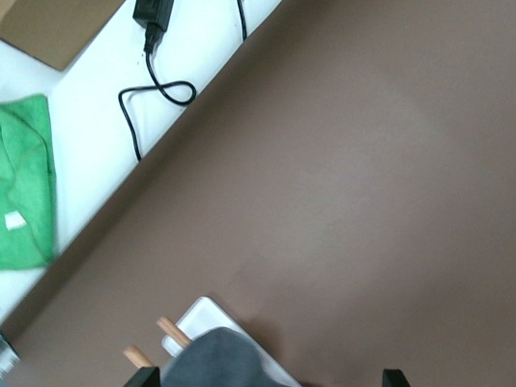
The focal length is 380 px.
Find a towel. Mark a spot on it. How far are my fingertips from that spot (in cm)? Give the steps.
Where the fingertips would meet: pixel (273, 374), depth ≈ 16.4 cm
Towel: pixel (19, 172), depth ≈ 60.7 cm
Ahead = object depth - fingertip depth = 60.7 - 16.4 = 44.3 cm
Right of the fingertips ≈ -44.3 cm
Down from the fingertips ≈ -16.0 cm
Distance = √(ahead² + right² + down²) = √(44.3² + (-44.3)² + (-16.0)²) = 64.7 cm
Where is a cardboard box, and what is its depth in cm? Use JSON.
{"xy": [49, 27], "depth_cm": 55.0}
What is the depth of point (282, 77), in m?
0.55
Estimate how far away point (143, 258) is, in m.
0.59
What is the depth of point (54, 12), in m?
0.54
